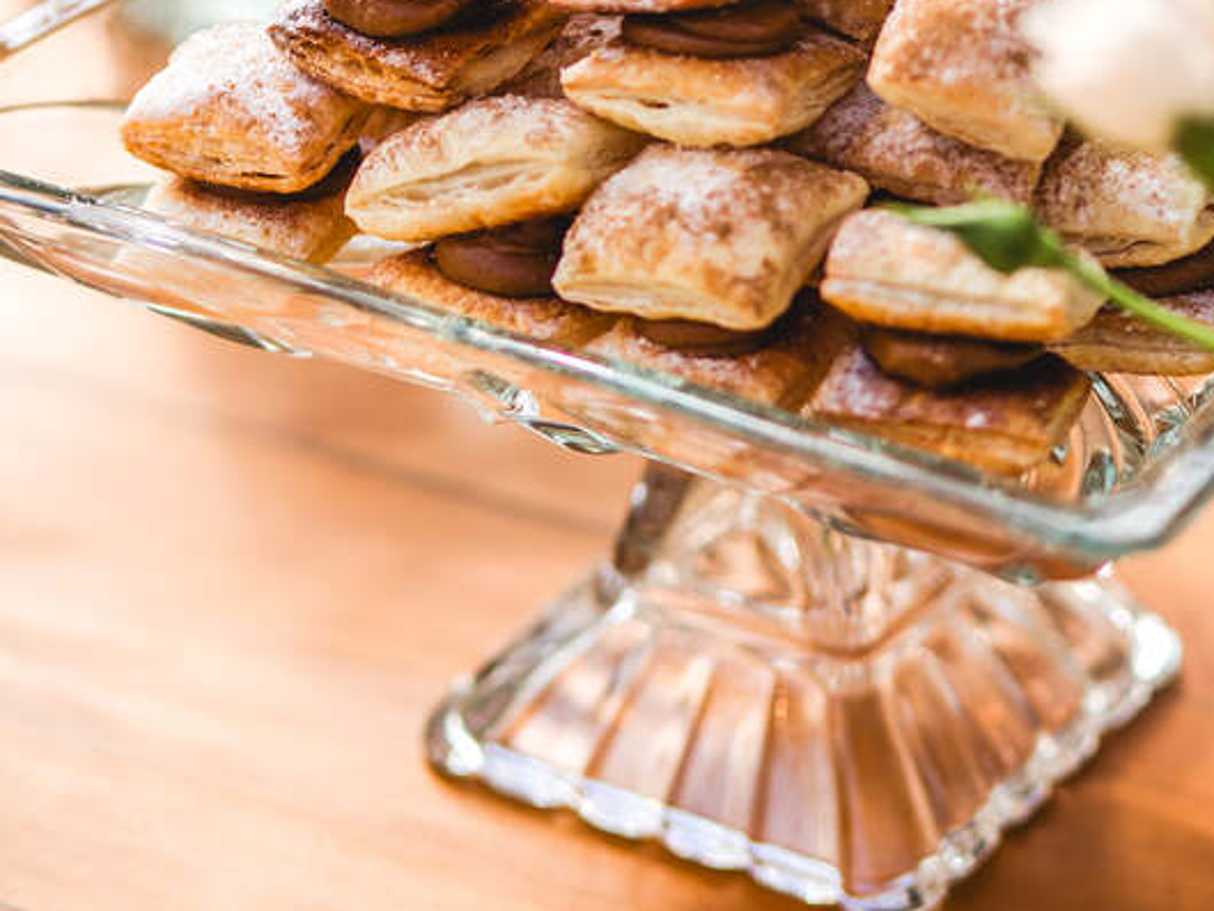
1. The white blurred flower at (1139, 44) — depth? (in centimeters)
Roughly 48.7 cm.
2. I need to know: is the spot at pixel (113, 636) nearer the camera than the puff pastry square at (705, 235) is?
no
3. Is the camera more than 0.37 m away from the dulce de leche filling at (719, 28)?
yes
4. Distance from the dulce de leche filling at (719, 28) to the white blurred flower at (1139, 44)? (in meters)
approx 0.121 m
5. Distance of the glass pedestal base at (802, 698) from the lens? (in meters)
0.739 m.
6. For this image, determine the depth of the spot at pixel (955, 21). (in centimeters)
Maybe 58.7 cm.
